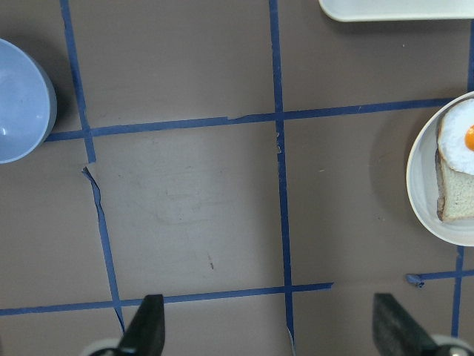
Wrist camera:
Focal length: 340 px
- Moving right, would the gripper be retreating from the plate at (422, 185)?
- No.
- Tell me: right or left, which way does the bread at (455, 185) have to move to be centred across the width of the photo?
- Left.
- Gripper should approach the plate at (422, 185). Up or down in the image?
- Up.
